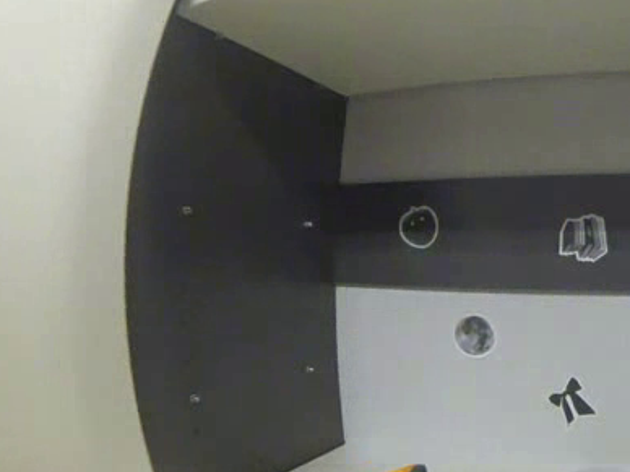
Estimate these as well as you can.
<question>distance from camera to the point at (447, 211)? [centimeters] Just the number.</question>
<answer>46.8</answer>
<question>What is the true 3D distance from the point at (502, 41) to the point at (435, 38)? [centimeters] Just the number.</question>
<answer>5.4</answer>
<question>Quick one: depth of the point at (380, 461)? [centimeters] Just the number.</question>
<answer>48.4</answer>
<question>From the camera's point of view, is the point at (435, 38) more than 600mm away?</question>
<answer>Nope</answer>
